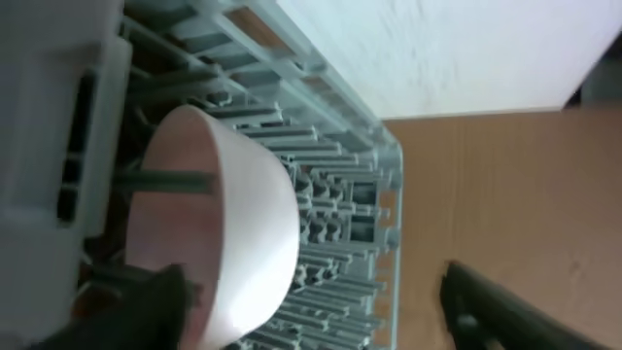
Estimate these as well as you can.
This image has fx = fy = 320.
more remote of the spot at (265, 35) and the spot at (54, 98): The spot at (265, 35).
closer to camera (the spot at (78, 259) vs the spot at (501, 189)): The spot at (78, 259).
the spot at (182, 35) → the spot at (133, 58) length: 35 millimeters.
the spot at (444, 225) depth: 642 millimeters.
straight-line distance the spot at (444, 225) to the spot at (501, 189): 127 millimeters.
